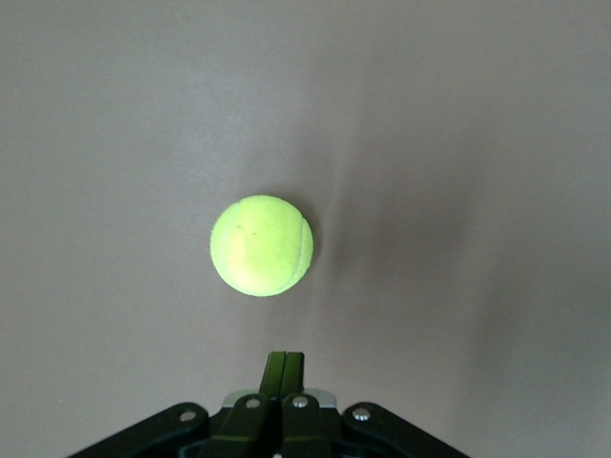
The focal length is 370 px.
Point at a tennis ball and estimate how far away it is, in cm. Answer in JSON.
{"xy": [262, 242], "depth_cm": 20.8}
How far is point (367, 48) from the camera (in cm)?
24.5
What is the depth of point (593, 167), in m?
0.26
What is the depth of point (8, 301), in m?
0.27
